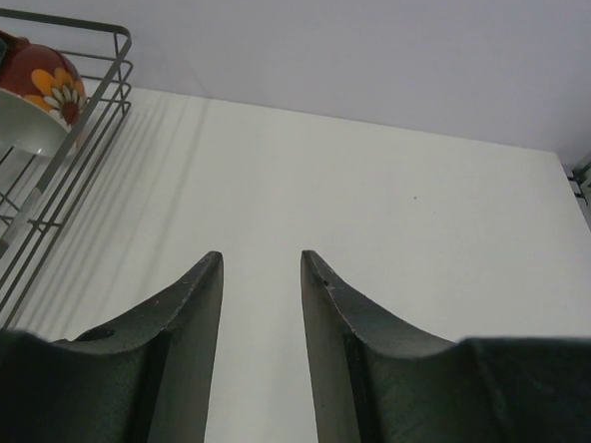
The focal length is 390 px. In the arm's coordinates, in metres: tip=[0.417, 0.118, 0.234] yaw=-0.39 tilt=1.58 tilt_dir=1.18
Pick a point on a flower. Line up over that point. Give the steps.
Flower: pixel (64, 98)
Spot straight below the gripper: (246, 406)
Offset right in the picture ≈ -0.184 m
Offset up in the picture ≈ 0.234 m
Picture right, in the arm's axes = (cos(yaw), sin(yaw)) = (cos(-0.39), sin(-0.39)) = (0.925, -0.380)
Picture up, in the arm's axes = (-sin(yaw), cos(yaw)) = (0.380, 0.925)
Move = offset right · picture right + offset up · picture up = -0.184 · (0.925, -0.380) + 0.234 · (0.380, 0.925) = (-0.081, 0.286) m
New position = tip + move = (0.417, 0.118) + (-0.081, 0.286) = (0.336, 0.404) m
Length of the move = √((-0.081)² + 0.286²) = 0.297 m
Lined up before moving (within 0.02 m)? 0.297 ≥ 0.02, so no
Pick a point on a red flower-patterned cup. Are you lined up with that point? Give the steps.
Red flower-patterned cup: pixel (39, 99)
Spot straight below the gripper: (246, 406)
Offset right in the picture ≈ -0.196 m
Offset up in the picture ≈ 0.216 m
Picture right, in the arm's axes = (cos(yaw), sin(yaw)) = (cos(-0.39), sin(-0.39)) = (0.925, -0.380)
Picture up, in the arm's axes = (-sin(yaw), cos(yaw)) = (0.380, 0.925)
Move = offset right · picture right + offset up · picture up = -0.196 · (0.925, -0.380) + 0.216 · (0.380, 0.925) = (-0.099, 0.274) m
New position = tip + move = (0.417, 0.118) + (-0.099, 0.274) = (0.318, 0.392) m
Length of the move = √((-0.099)² + 0.274²) = 0.291 m
Lined up (within 0.02 m)? 0.291 ≥ 0.02, so no
